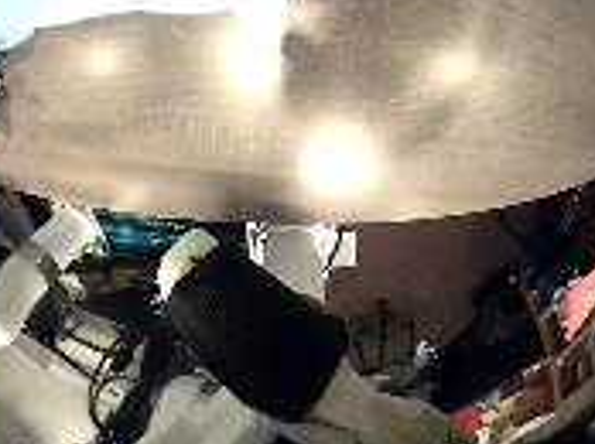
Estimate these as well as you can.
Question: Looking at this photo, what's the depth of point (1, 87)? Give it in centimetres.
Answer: Roughly 16.1 cm

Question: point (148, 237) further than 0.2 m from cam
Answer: Yes

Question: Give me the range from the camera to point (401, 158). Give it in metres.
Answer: Roughly 0.249 m

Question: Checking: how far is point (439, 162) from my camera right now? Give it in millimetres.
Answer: Roughly 252 mm

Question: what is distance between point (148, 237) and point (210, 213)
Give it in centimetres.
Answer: Roughly 26.0 cm

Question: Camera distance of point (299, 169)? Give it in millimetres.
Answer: Roughly 254 mm

